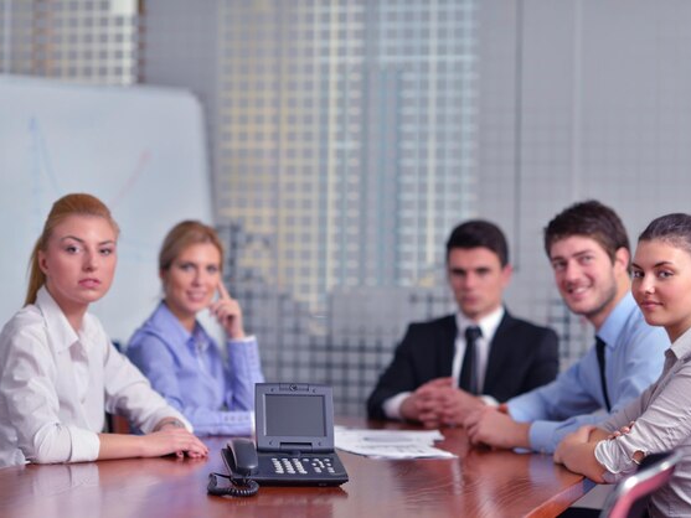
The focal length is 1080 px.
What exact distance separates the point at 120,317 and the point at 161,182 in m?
0.69

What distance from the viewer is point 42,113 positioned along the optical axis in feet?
15.9

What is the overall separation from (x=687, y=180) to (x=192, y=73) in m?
2.57

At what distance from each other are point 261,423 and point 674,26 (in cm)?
364

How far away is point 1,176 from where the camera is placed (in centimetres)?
467

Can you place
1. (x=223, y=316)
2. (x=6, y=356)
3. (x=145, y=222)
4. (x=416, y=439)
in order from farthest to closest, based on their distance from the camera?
1. (x=145, y=222)
2. (x=223, y=316)
3. (x=416, y=439)
4. (x=6, y=356)

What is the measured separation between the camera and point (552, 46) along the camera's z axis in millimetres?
5403

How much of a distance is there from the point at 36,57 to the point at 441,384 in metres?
3.02

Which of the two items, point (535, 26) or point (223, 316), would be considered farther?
point (535, 26)

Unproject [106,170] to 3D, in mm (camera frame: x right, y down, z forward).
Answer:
(-1106, -410, 4999)

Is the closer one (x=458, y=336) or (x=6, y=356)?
(x=6, y=356)

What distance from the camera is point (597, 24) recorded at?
537cm

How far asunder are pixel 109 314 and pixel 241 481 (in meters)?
2.81

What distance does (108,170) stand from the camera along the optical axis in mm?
5003

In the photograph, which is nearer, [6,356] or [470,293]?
[6,356]

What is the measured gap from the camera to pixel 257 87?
5.61m

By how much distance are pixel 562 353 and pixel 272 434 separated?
316 cm

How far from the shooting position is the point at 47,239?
2963 mm

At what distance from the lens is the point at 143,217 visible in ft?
16.7

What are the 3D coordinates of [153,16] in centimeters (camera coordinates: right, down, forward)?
(-101, -127, 568)

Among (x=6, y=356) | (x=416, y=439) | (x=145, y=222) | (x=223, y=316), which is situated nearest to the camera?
(x=6, y=356)

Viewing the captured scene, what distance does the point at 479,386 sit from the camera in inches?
169

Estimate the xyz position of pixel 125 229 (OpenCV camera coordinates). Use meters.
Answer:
(-1.02, -0.14, 5.03)
